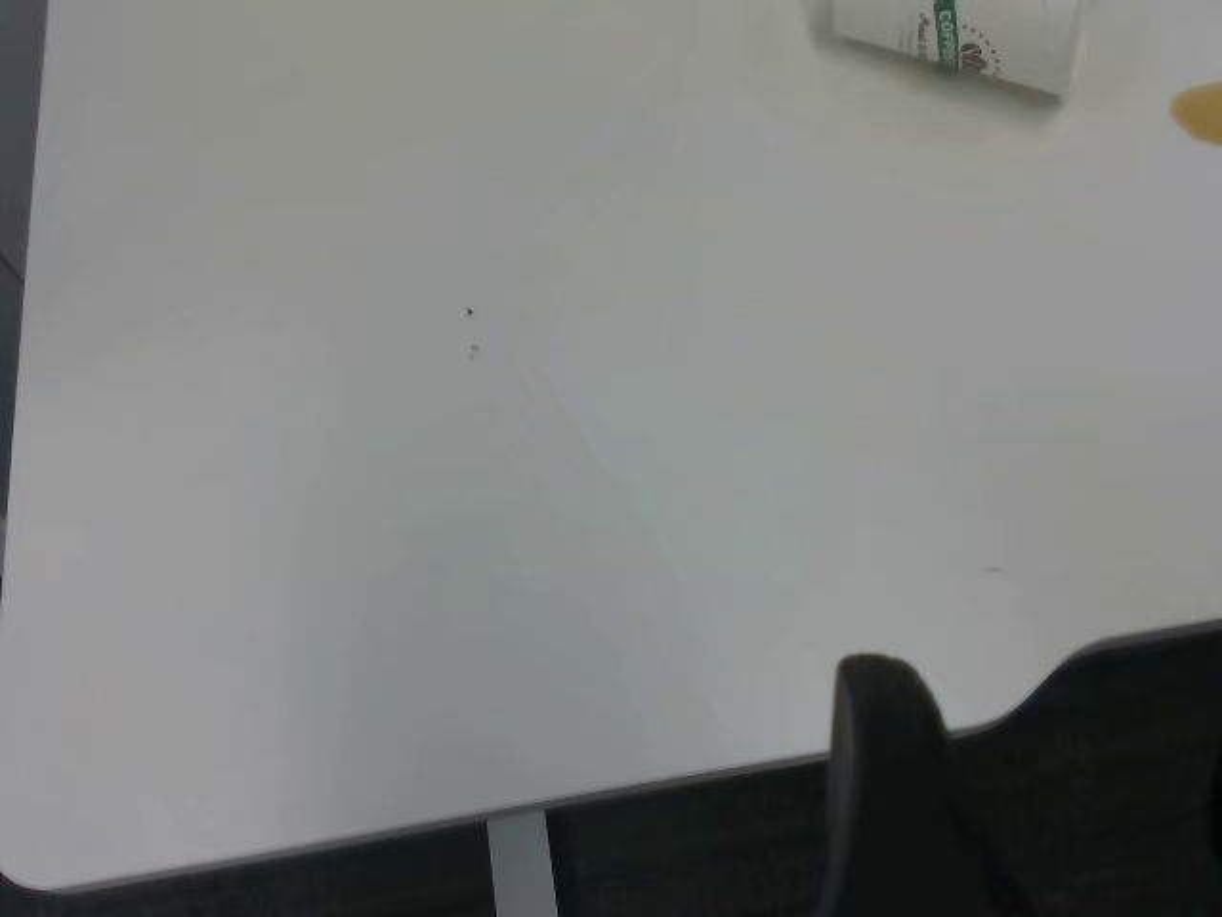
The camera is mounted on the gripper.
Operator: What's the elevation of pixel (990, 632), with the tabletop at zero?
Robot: approximately 0.0 centimeters
